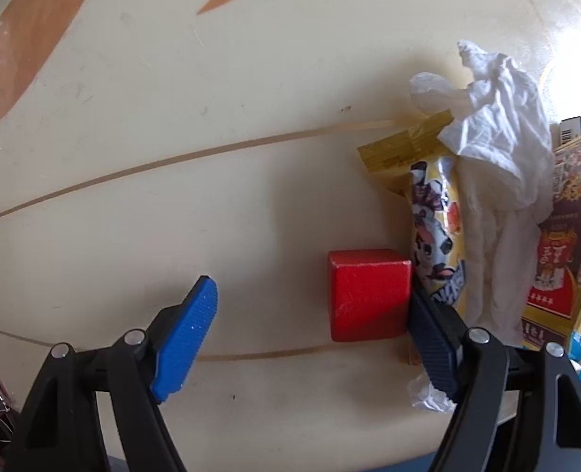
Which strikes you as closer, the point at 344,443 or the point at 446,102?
the point at 446,102

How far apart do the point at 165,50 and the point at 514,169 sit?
0.559 feet

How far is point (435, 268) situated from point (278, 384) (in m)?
0.097

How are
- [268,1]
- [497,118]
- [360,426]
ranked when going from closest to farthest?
[497,118]
[268,1]
[360,426]

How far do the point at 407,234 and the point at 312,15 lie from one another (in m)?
0.117

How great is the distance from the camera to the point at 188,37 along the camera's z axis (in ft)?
0.380

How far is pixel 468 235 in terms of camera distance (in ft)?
0.328

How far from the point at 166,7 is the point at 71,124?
87 millimetres

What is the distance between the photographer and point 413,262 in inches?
4.13

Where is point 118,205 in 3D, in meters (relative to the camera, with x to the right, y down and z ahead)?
(-0.088, -0.013, 0.128)

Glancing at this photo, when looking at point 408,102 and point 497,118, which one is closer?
point 497,118

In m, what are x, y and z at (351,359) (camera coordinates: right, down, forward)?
(0.029, 0.062, 0.133)

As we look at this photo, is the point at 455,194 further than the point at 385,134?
No

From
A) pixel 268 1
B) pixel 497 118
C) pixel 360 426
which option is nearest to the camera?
pixel 497 118

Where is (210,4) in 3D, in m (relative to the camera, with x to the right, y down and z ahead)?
(-0.046, -0.120, 0.113)

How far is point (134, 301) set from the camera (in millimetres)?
135

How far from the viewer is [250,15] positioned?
0.113m

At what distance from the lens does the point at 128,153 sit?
12.5cm

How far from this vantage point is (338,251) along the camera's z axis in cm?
12.3

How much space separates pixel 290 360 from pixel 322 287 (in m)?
0.042

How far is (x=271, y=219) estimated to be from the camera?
125 millimetres

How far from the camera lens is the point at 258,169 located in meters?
0.123
